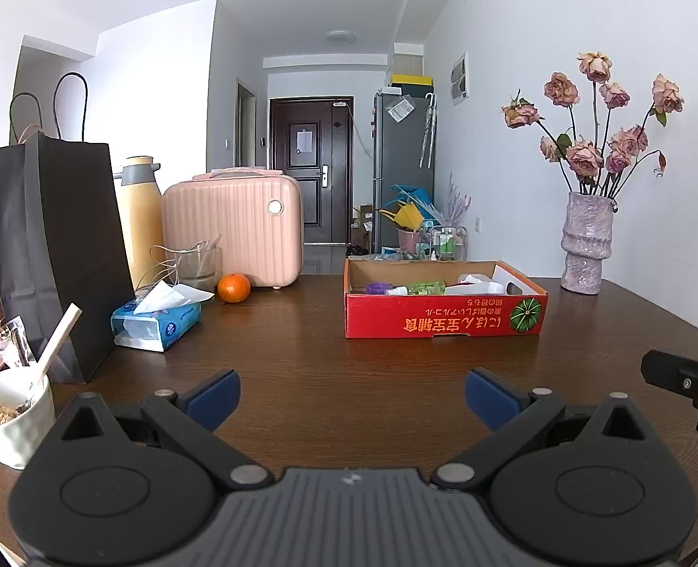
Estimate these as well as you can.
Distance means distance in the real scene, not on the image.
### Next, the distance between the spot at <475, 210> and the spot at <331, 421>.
Roughly 204.2cm

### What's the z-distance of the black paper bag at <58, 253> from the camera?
Roughly 32.8cm

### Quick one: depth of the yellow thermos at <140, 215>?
Roughly 68.1cm

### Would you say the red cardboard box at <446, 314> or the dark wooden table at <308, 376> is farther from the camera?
The red cardboard box

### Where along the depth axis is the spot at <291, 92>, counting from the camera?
Roughly 444.2cm

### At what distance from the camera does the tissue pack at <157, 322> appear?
Roughly 44.9cm

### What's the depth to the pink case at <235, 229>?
Roughly 69.4cm

